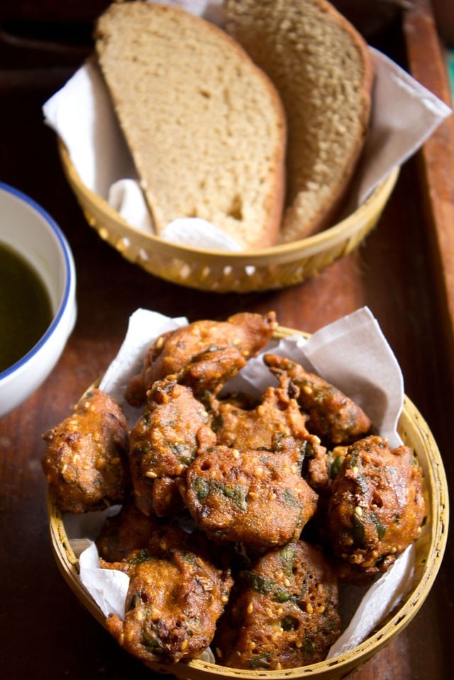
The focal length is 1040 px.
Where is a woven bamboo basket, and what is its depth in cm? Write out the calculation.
Pixel: (223, 262)
Endpoints: (101, 236), (350, 251)
Size in pixels = √((350 − 101)² + (251 − 236)²) = 249 px
Physical size ≈ 12.8 cm
Distance = focal length × physical size ÷ size in pixels = 1040 × 12.8 ÷ 249 = 53.5 cm
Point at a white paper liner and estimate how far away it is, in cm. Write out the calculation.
Pixel: (336, 364)
Endpoints: (72, 545), (401, 375)
Size in pixels = √((401 − 72)² + (545 − 375)²) = 370 px
Physical size ≈ 17.0 cm
Distance = focal length × physical size ÷ size in pixels = 1040 × 17.0 ÷ 370 = 47.8 cm
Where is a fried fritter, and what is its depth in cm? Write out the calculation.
Pixel: (203, 353)
Endpoints: (128, 385), (275, 323)
Size in pixels = √((275 − 128)² + (385 − 323)²) = 160 px
Physical size ≈ 7.1 cm
Distance = focal length × physical size ÷ size in pixels = 1040 × 7.1 ÷ 160 = 46.1 cm
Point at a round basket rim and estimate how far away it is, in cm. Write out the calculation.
Pixel: (236, 256)
Endpoints: (74, 191), (355, 231)
Size in pixels = √((355 − 74)² + (231 − 191)²) = 284 px
Physical size ≈ 14.4 cm
Distance = focal length × physical size ÷ size in pixels = 1040 × 14.4 ÷ 284 = 52.7 cm
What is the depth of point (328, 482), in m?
0.44
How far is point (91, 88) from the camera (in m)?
0.59
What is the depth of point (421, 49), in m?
0.65
